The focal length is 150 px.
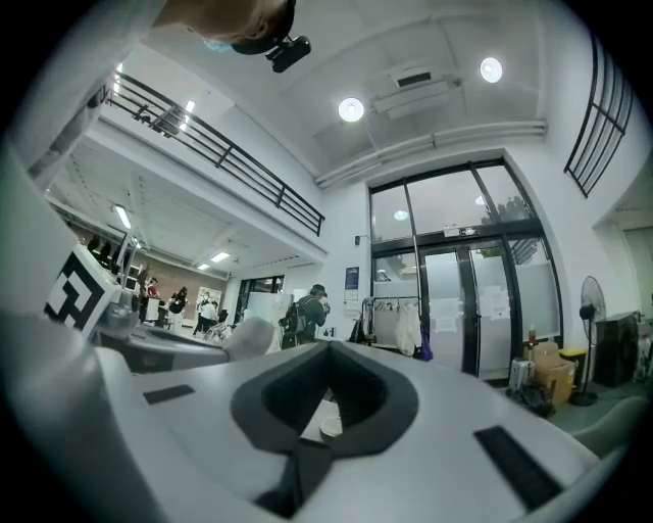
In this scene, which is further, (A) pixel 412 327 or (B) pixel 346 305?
(B) pixel 346 305

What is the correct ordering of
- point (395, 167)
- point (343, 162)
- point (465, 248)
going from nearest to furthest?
1. point (465, 248)
2. point (395, 167)
3. point (343, 162)

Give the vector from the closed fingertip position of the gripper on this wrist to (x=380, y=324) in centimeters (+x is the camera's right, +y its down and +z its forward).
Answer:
(91.6, 100.8, 250.6)

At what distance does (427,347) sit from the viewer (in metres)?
1.878

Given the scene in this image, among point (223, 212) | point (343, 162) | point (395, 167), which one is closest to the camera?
point (223, 212)

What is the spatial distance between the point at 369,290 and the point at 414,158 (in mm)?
3289

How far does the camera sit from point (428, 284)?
8.065 feet

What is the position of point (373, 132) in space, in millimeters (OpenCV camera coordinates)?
(1091, -3297, 3020)

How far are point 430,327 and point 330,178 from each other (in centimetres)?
423.0

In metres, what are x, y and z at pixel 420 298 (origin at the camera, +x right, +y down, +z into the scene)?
(1.555, 0.566, 2.376)

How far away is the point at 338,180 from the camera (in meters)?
3.849

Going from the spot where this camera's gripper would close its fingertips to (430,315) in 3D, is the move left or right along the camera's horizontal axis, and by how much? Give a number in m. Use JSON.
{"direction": "right", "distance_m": 1.713}

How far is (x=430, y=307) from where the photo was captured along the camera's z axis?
2319mm

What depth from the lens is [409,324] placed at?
2.113 m

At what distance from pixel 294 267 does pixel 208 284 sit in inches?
136.83

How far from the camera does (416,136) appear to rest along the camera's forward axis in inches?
111.88

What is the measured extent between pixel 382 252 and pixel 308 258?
1616mm

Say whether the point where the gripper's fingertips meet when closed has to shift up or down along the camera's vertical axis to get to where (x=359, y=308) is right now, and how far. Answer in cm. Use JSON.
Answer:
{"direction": "down", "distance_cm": 74.0}

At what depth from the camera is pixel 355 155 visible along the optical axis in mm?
3726

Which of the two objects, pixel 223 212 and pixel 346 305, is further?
pixel 346 305

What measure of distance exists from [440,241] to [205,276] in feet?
22.566

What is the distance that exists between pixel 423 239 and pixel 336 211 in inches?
88.25

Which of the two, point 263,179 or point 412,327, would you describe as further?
point 263,179

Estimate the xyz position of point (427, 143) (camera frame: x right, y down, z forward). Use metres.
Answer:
(2.233, -2.807, 2.625)

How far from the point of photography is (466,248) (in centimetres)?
220.7

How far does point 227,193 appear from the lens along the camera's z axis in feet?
6.146

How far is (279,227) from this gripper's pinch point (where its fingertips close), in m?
2.790
